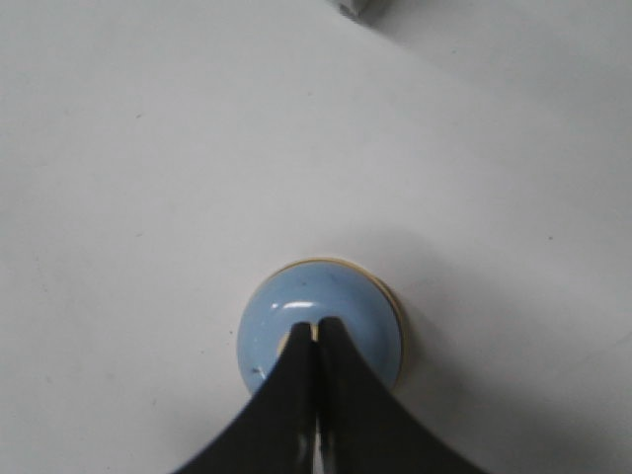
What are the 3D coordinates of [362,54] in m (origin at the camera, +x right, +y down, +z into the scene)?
(0.021, -0.073, 0.210)

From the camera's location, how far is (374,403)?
78mm

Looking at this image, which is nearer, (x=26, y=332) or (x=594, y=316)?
(x=594, y=316)

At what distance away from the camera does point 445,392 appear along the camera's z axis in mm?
189

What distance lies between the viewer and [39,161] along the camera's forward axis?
218 millimetres

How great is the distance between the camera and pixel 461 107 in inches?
7.97

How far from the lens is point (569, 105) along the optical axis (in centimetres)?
19.8

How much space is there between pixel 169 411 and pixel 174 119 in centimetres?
12.3

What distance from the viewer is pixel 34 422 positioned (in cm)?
20.4

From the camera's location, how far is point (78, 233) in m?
0.212

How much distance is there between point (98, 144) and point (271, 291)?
0.110 metres

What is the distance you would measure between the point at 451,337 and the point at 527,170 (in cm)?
7.3

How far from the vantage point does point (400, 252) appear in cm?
19.8

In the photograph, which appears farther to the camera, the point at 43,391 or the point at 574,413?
the point at 43,391

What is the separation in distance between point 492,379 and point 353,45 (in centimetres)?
14.8

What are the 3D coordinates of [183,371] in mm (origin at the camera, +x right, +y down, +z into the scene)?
(-53, 60, 201)

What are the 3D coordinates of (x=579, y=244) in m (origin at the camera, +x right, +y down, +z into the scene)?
(0.104, 0.007, 0.191)

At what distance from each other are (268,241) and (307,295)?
47 mm

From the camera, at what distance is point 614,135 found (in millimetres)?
194
